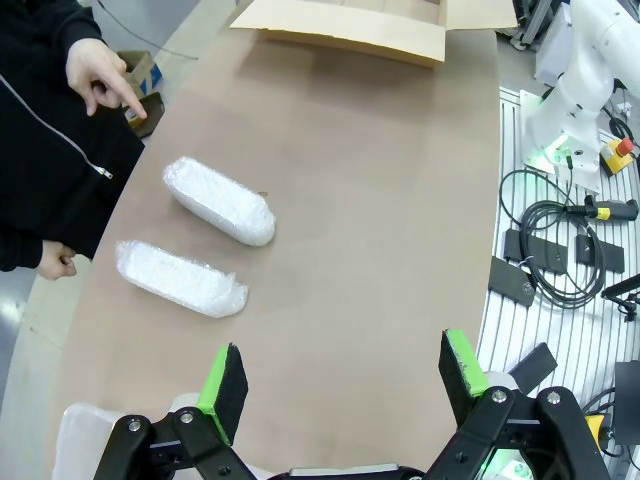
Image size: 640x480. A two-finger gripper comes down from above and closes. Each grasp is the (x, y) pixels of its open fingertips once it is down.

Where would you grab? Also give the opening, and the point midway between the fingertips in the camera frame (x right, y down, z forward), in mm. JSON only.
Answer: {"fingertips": [[162, 305], [182, 252]], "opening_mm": 76, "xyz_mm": [-193, 45, 449]}

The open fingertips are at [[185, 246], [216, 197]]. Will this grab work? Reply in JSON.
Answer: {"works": false, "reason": "finger_hits_object"}

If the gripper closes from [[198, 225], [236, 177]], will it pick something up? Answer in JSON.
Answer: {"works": true}

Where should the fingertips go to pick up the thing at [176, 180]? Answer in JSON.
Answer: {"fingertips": [[199, 225], [235, 177]]}

